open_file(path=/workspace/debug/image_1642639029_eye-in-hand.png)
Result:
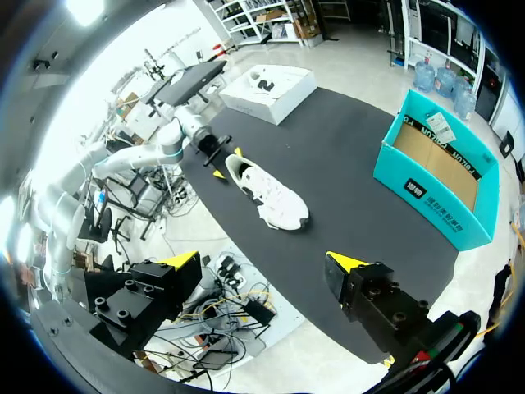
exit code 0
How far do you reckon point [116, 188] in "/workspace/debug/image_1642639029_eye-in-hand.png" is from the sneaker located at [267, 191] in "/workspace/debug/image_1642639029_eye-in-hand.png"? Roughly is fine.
254 centimetres
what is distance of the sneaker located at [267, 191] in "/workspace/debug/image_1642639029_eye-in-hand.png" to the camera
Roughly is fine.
44 centimetres
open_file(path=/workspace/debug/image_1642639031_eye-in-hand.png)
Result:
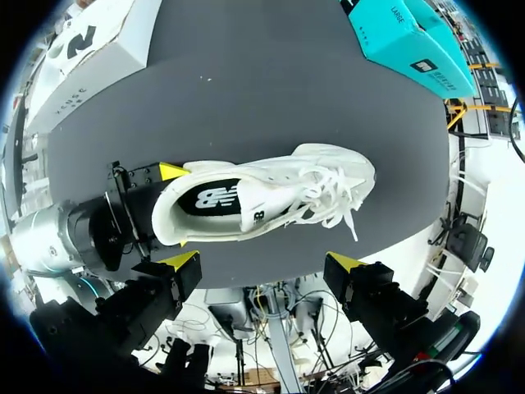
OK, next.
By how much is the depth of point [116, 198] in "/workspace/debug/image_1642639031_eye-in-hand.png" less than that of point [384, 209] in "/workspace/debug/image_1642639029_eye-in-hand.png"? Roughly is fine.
24 centimetres
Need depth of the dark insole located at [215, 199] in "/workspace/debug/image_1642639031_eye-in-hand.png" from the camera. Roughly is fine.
20 centimetres
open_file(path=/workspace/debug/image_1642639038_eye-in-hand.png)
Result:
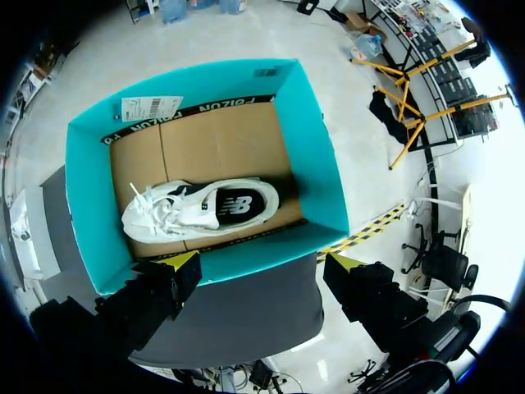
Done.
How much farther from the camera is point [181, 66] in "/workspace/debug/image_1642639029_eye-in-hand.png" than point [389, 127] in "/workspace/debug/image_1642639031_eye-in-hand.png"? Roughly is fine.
244 centimetres
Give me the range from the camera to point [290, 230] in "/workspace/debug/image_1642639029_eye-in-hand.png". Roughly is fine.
47 centimetres
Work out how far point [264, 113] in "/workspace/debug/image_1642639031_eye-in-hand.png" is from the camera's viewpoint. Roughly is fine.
23 centimetres
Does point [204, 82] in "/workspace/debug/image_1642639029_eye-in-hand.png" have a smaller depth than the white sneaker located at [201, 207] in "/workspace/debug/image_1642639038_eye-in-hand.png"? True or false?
false
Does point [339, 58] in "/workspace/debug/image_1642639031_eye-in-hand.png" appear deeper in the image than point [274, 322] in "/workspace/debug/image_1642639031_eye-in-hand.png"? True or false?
false
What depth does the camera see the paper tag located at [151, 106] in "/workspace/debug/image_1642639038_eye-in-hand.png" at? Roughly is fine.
23 centimetres
